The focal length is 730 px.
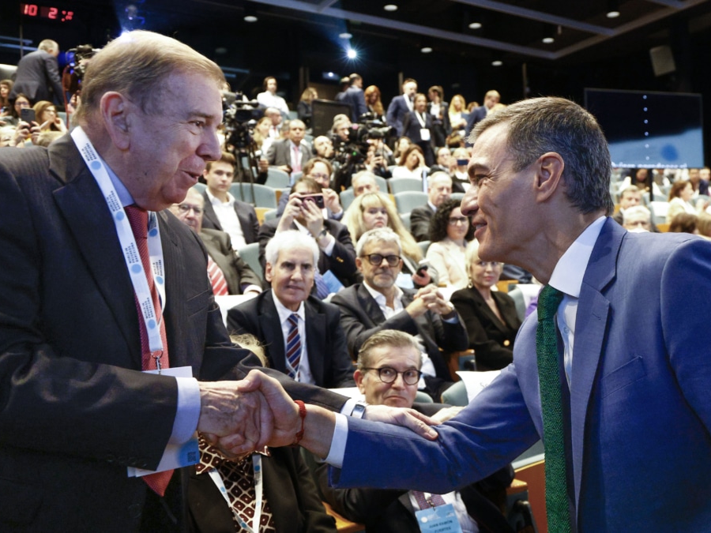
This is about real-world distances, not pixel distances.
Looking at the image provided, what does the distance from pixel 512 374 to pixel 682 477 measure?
0.52 metres

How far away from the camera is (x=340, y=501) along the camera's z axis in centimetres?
270

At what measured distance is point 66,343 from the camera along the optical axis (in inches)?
52.0

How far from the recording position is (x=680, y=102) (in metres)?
11.7

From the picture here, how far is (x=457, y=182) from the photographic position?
779 cm

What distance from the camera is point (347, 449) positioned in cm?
165

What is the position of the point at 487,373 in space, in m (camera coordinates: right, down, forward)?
(0.58, 0.47, 3.16)

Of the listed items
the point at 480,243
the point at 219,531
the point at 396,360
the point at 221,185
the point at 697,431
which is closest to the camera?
the point at 697,431

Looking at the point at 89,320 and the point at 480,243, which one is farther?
the point at 480,243

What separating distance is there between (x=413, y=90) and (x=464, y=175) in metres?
2.85

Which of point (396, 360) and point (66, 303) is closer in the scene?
point (66, 303)

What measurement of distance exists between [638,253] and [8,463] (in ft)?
3.83

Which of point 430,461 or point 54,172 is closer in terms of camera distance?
point 54,172

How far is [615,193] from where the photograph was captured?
1156 cm

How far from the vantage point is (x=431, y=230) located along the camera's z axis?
571cm

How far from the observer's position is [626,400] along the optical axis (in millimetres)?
1261

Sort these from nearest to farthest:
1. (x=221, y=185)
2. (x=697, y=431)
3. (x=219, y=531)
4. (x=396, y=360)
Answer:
(x=697, y=431), (x=219, y=531), (x=396, y=360), (x=221, y=185)

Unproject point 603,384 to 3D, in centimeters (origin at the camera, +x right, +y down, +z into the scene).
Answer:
(44, 21, 130)

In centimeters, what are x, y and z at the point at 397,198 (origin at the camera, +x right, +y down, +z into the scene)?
(44, -70, 751)

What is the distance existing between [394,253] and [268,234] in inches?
45.8

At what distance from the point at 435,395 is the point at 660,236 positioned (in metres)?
2.55

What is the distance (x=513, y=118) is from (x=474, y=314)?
304cm

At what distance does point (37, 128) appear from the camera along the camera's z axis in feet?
18.4
